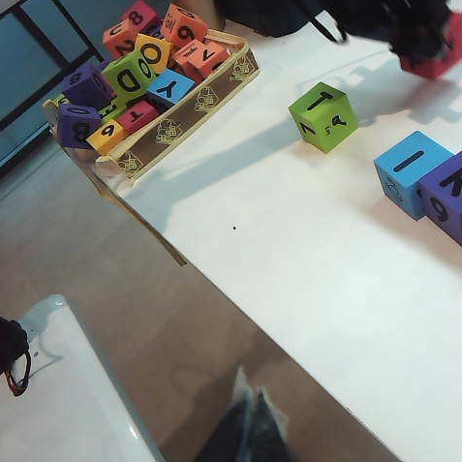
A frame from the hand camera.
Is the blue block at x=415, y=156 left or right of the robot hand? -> Right.
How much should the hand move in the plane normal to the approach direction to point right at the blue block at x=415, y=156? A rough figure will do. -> 111 mm right, 67 mm down.
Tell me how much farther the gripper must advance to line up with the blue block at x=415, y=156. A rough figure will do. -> 304 mm.
